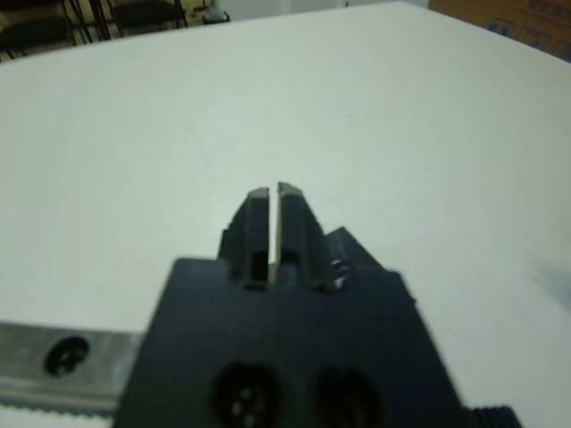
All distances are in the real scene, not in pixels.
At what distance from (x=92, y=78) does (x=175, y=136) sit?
192 mm

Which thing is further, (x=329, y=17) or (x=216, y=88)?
(x=329, y=17)

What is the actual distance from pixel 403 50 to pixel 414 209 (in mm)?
363

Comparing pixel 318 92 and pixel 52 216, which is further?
pixel 318 92

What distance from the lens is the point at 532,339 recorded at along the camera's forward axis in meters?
0.15

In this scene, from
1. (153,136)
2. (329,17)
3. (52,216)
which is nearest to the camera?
(52,216)

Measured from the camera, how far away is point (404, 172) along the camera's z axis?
23.6 cm

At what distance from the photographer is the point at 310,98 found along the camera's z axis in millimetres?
320

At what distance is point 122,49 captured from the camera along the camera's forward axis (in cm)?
41.7

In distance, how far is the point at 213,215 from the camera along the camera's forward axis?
0.20 metres

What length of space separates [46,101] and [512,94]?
0.59 meters

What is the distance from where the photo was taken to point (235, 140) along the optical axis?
26.3 centimetres

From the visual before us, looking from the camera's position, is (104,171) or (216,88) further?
(216,88)

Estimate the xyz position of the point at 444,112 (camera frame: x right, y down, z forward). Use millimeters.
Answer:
(204, -120, 306)

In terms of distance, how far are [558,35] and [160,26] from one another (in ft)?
7.97

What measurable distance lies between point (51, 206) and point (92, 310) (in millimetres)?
105

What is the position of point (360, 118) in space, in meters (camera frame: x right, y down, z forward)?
(0.101, -0.108, 0.293)

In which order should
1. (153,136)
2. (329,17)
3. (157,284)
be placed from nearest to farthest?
1. (157,284)
2. (153,136)
3. (329,17)

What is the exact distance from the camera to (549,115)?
315mm

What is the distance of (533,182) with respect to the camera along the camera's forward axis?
23.3cm

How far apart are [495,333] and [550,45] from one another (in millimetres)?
1382

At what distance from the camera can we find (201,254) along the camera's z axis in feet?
0.58

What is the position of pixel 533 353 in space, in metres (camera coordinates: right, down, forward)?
(0.147, 0.077, 0.141)
